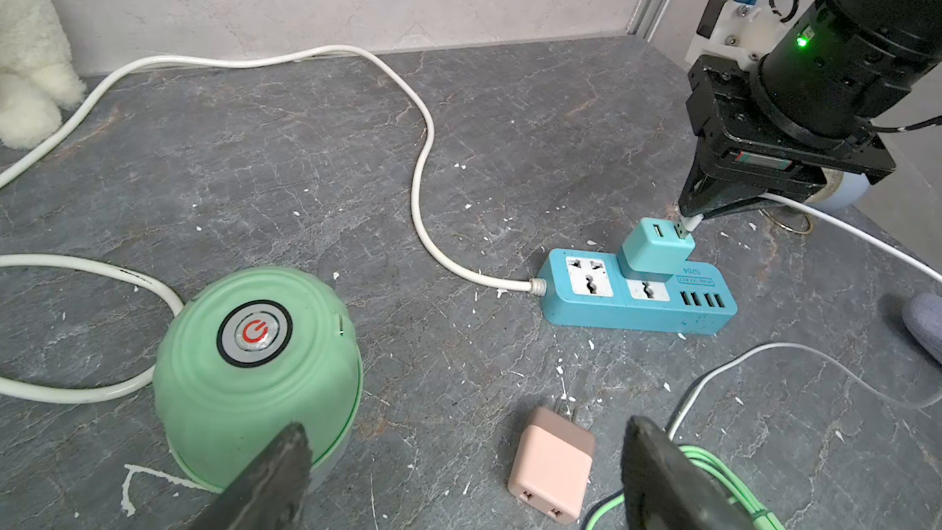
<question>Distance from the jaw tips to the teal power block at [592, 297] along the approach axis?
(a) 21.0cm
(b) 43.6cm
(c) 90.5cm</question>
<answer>a</answer>
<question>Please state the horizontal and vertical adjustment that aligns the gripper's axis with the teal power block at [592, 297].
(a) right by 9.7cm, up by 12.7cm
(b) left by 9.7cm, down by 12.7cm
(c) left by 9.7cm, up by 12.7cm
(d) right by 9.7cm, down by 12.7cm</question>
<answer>d</answer>
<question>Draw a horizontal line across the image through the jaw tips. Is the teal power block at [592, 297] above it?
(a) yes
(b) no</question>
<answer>a</answer>
